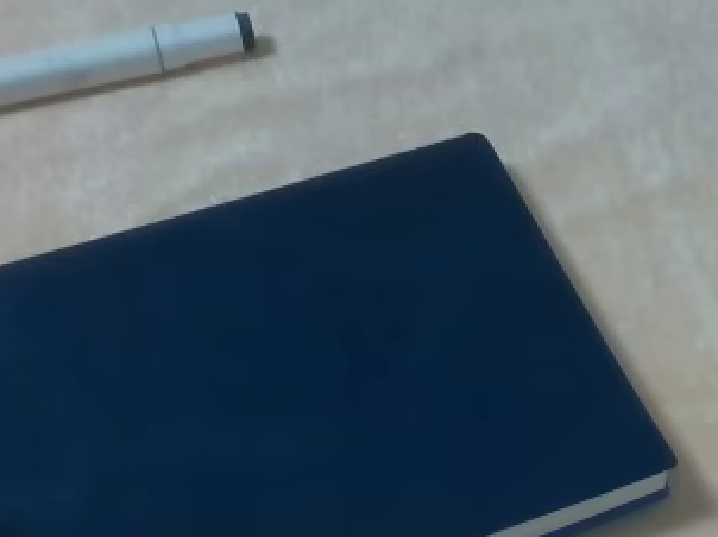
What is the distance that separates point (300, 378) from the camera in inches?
16.94

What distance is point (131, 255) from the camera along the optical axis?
46.9cm

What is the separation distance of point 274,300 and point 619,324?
0.109m

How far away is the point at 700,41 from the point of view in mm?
540

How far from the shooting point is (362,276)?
1.493 feet

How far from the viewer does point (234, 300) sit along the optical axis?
1.484 feet

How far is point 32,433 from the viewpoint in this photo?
0.425m

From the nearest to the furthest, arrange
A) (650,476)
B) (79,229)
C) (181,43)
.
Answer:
(650,476), (79,229), (181,43)

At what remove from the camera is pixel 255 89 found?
1.767 feet

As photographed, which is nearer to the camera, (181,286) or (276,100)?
(181,286)

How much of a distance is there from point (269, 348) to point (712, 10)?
232 mm

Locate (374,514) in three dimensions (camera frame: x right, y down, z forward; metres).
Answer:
(0.004, 0.067, 0.399)

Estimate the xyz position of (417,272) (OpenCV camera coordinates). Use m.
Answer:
(0.018, 0.001, 0.455)

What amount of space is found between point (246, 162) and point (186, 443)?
0.424ft

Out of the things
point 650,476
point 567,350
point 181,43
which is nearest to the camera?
point 650,476

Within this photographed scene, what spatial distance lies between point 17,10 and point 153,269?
0.538 feet

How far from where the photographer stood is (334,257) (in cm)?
46.1

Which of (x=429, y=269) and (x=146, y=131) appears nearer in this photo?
(x=429, y=269)

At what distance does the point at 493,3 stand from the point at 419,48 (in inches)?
1.50

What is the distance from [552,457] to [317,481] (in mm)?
66

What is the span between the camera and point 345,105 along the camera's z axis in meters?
0.529

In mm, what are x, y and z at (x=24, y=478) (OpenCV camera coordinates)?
(-93, 59, 415)

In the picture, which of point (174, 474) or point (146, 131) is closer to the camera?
point (174, 474)
